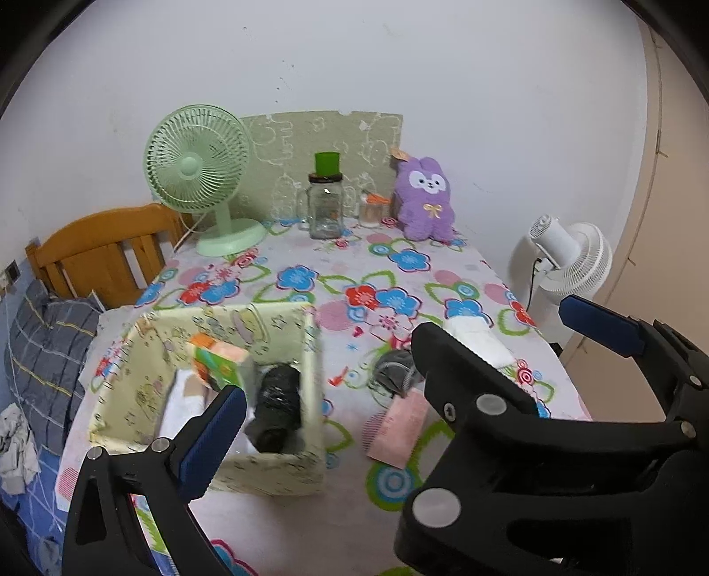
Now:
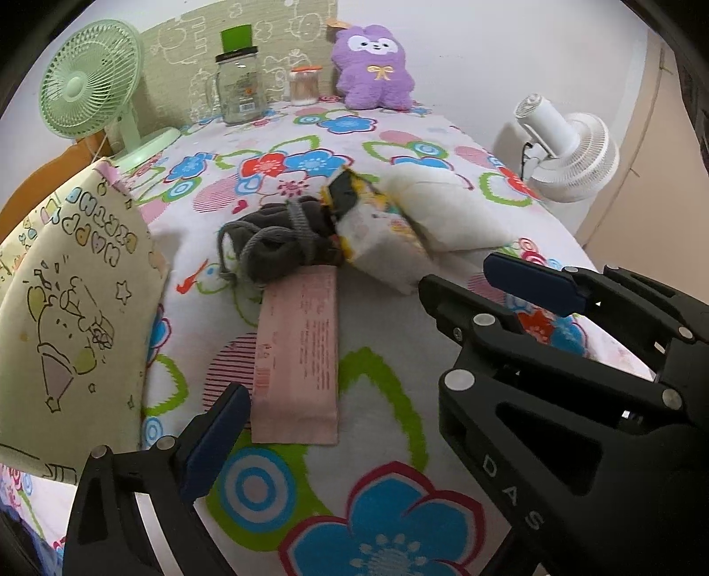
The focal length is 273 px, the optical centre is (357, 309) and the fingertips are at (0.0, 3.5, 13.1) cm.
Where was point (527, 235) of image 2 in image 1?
[523, 356]
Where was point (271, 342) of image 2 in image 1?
[393, 418]
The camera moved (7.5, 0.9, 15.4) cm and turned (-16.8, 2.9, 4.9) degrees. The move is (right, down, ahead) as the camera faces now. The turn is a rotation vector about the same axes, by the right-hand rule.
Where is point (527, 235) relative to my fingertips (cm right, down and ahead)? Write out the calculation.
Same point in image 1: (523, 356)
Lens distortion: too large to triangulate
Depth by eye ≈ 18.7 cm
Right of the camera ≈ 13.9 cm
Down from the camera ≈ -6.1 cm
Offset = (right, down, depth) - fingertips = (13.9, -6.1, 18.7) - (0.0, 3.5, 13.1) = (13.9, -9.6, 5.6) cm
Between the fingers? no
